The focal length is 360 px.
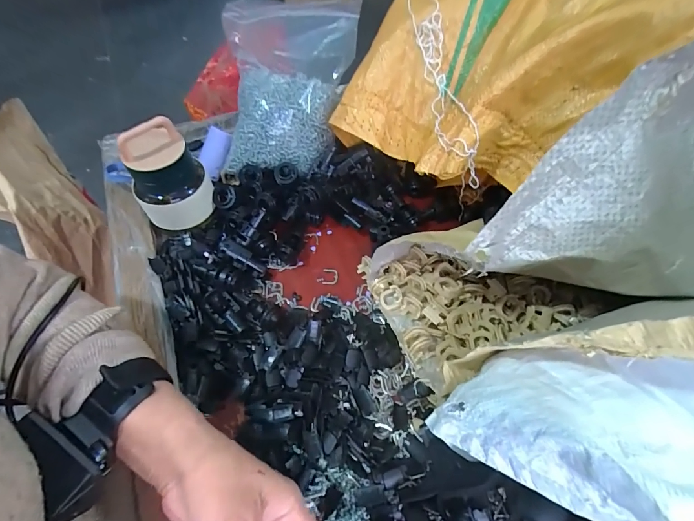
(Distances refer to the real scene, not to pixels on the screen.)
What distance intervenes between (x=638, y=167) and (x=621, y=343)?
112 millimetres

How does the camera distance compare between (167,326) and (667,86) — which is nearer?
(667,86)

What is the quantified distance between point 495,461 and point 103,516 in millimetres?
281

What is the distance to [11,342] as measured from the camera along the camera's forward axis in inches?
9.36

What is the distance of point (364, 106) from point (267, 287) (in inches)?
8.79

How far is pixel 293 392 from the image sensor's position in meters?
0.32

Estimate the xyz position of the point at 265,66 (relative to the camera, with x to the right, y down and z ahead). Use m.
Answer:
(-0.096, -0.229, 0.423)

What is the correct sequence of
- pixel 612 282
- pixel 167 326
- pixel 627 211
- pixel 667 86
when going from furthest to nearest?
pixel 167 326
pixel 612 282
pixel 627 211
pixel 667 86

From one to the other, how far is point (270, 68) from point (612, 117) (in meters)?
0.36

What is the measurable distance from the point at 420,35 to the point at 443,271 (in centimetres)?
24.3

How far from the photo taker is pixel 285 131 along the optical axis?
41.6 centimetres

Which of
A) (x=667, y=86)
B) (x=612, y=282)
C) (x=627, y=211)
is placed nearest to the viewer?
(x=667, y=86)

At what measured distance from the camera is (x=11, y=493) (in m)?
0.17

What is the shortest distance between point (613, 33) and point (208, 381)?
452 millimetres

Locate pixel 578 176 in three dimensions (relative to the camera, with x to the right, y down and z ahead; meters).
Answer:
(0.148, -0.053, 0.229)

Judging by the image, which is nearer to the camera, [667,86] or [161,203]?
[667,86]

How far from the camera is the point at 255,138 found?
0.42m

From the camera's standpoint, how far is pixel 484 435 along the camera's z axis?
0.25 meters

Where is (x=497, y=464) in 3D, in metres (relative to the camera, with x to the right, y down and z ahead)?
(0.102, 0.138, 0.244)

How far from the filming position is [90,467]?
21.8 centimetres

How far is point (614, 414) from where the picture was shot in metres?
0.22

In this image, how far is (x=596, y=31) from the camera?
28.6cm

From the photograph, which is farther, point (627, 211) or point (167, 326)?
point (167, 326)
